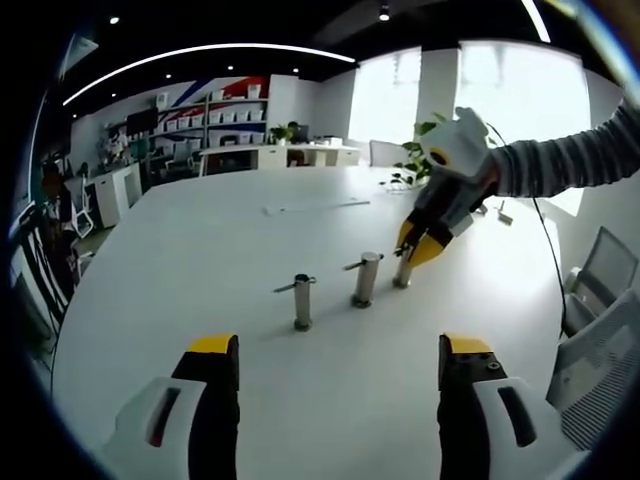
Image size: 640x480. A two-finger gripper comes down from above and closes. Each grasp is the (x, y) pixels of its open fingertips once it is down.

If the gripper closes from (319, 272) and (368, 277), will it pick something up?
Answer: No

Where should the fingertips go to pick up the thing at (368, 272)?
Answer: [[349, 274], [380, 287]]

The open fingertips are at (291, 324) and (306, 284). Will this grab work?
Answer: Yes

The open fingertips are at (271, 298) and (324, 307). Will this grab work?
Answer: Yes

